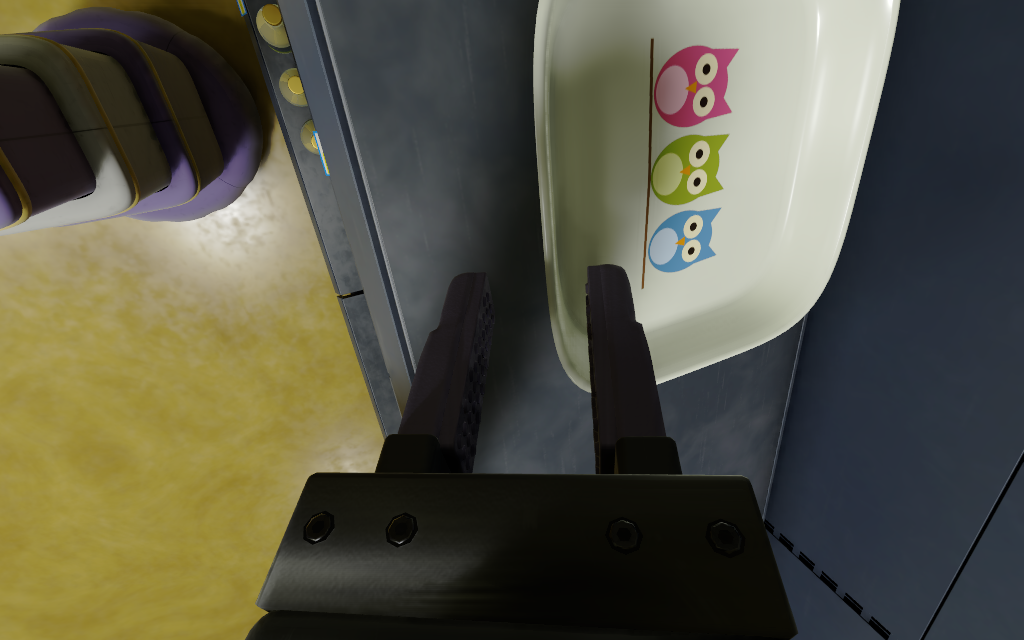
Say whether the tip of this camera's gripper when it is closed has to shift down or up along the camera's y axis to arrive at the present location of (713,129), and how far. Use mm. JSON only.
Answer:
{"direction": "up", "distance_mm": 62}

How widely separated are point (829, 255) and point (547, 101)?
0.468 ft

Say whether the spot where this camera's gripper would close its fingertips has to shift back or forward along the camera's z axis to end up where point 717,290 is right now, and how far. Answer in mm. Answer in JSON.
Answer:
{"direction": "forward", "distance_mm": 71}

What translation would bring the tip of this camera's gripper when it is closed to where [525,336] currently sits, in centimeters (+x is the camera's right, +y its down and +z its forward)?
(0.1, 1.9, 16.8)

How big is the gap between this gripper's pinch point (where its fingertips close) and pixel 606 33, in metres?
0.08

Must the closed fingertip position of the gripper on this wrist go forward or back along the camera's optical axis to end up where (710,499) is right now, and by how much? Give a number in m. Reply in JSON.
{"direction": "back", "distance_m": 0.067}

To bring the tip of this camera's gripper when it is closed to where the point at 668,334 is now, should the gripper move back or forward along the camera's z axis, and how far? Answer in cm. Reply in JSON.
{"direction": "forward", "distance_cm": 6.3}

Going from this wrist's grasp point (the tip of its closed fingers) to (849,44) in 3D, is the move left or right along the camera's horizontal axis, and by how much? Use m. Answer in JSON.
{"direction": "right", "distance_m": 0.113}

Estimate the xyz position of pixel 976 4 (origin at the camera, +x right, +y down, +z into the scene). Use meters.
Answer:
(0.259, -0.176, 0.253)

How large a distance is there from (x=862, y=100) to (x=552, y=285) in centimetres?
13.8

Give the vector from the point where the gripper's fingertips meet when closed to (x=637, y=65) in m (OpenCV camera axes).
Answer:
(0.032, -0.073, 0.015)

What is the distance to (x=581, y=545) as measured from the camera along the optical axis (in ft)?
0.20

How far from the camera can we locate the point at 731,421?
426mm

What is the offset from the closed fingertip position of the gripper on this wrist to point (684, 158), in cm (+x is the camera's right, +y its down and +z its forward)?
(5.5, -5.1, 3.6)

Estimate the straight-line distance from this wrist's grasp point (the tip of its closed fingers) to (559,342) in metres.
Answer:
0.03

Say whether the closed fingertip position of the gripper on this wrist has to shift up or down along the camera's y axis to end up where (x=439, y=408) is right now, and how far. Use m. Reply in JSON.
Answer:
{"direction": "down", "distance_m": 0.026}

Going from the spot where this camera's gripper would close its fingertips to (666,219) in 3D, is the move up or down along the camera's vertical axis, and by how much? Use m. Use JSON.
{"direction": "up", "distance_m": 0.030}

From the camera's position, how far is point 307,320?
1.43 meters

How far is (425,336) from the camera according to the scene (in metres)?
0.27

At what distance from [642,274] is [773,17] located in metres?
0.10
